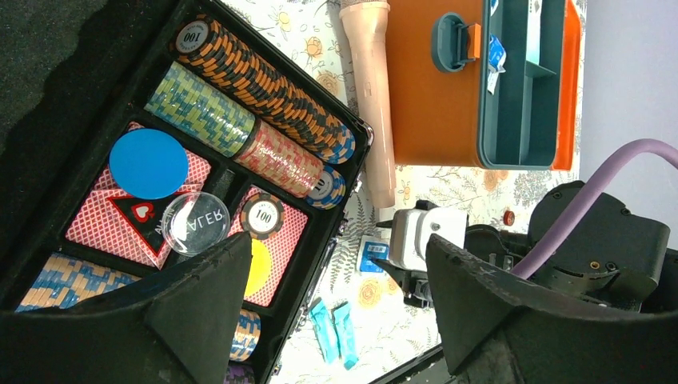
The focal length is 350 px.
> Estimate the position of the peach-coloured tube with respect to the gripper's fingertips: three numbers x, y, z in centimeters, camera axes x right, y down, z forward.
(2.4, -18.9, 17.5)
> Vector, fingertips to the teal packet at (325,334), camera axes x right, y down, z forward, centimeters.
(-1.4, 13.0, 21.9)
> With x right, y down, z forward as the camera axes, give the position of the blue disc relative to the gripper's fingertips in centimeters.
(-13.3, -4.4, 9.0)
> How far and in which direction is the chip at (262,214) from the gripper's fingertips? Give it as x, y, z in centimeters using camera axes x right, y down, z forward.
(-6.4, -0.3, 14.4)
